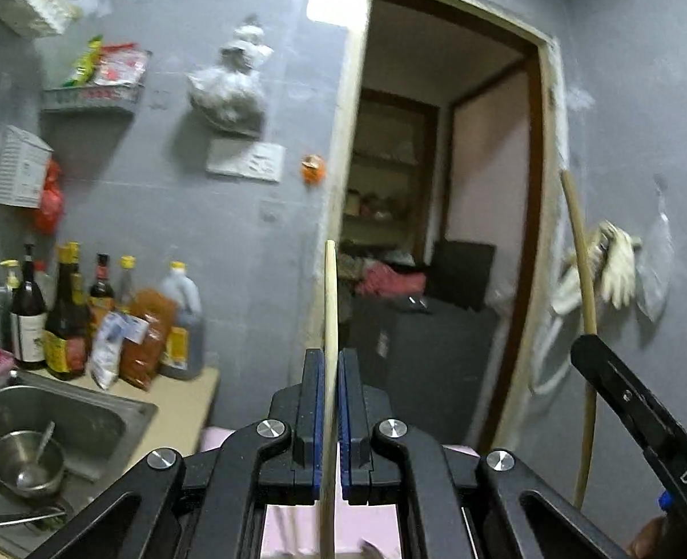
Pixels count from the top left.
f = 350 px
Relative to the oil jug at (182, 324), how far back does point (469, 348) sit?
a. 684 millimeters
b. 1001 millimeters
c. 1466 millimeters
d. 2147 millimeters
a. 684 millimeters
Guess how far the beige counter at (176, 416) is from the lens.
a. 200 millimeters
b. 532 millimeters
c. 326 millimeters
b. 532 millimeters
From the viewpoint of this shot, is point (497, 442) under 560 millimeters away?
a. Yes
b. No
b. No
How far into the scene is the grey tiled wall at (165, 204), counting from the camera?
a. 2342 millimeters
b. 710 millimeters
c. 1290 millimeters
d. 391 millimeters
b. 710 millimeters
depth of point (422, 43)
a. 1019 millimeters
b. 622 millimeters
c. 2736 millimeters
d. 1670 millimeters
d. 1670 millimeters
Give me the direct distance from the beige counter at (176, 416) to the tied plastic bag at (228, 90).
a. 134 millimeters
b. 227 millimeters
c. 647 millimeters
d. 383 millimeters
c. 647 millimeters
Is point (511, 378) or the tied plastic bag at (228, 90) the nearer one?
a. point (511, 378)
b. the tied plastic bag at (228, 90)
b. the tied plastic bag at (228, 90)
